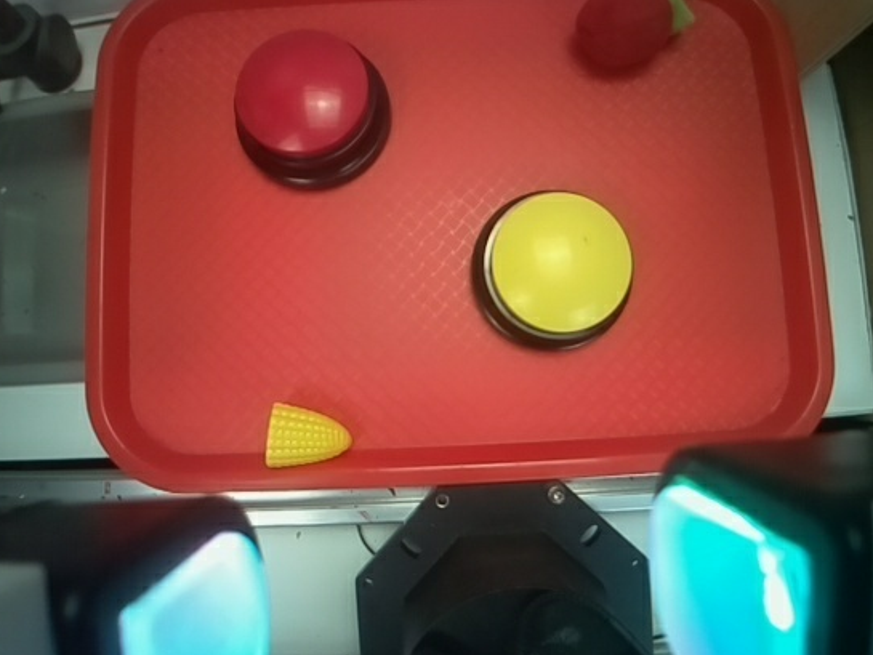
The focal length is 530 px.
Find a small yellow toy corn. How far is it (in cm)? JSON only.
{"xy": [305, 436], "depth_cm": 27.3}
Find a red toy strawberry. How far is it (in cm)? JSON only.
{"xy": [625, 24], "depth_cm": 28.8}
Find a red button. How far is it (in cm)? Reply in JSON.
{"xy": [306, 93], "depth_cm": 27.1}
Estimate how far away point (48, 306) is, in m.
0.295
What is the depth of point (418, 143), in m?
0.306
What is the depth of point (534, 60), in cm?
31.2
